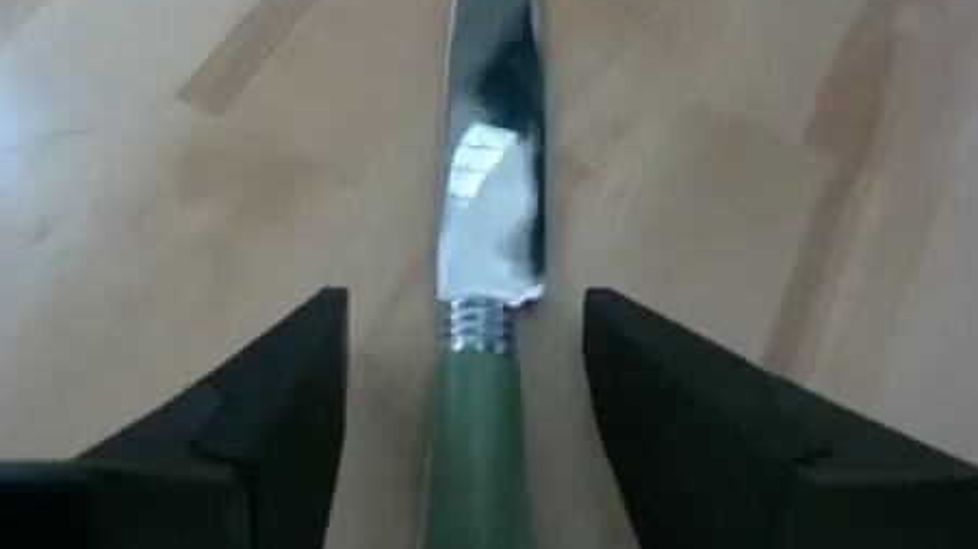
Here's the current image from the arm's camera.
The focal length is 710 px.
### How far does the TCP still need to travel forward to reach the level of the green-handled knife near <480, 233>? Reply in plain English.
0.6 cm along the approach axis.

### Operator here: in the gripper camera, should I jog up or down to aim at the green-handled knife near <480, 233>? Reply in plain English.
Move up in the image.

